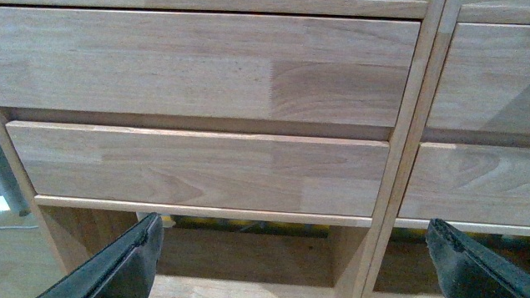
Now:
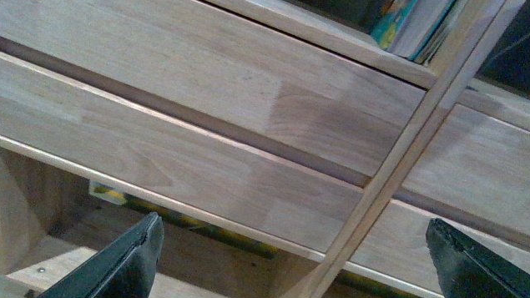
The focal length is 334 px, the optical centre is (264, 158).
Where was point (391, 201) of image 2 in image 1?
[421, 145]
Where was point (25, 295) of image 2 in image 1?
out of view
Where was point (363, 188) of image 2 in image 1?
[388, 141]
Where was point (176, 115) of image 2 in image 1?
[184, 127]
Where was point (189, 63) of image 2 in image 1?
[179, 74]
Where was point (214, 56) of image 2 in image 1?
[198, 59]
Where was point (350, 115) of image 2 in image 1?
[349, 72]
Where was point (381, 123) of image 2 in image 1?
[383, 69]
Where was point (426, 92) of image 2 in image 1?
[421, 22]
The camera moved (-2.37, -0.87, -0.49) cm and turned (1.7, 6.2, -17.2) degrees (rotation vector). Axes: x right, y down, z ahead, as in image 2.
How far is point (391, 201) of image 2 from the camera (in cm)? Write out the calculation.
Same point in image 1: (421, 145)
Lens distortion: small
Without the rotation = (421, 145) rotated by (-1.7, -6.2, 17.2) degrees = (375, 195)
Parallax in x = 375 - 391 = -16 px
Pixels from centre = 375 - 264 = 111 px
Depth = (focal length * move right - pixels from centre * move ahead) / parallax = (334 * (-2.37) - 111 * (-0.49)) / (-16) = (-791.58 - (-54.39)) / (-16) = -737.19 / (-16) = 46.1 cm
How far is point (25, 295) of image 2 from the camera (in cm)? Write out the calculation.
Same point in image 1: out of view, so can't triangulate
Depth by eye ~ 73.2 cm
